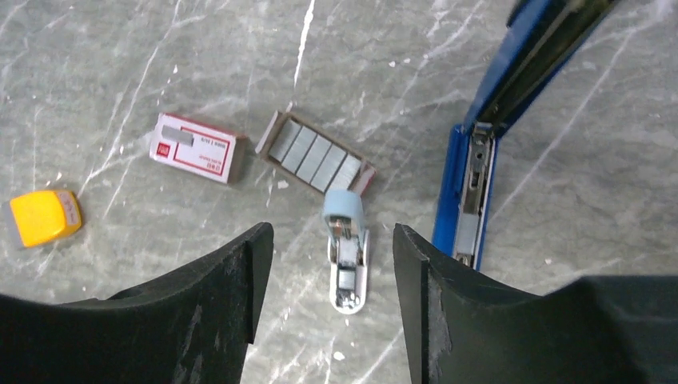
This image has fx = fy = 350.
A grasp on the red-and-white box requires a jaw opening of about 3.8 cm.
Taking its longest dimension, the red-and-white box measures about 7.3 cm.
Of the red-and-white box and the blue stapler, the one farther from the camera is the red-and-white box.
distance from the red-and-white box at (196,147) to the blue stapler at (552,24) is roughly 23.7 cm
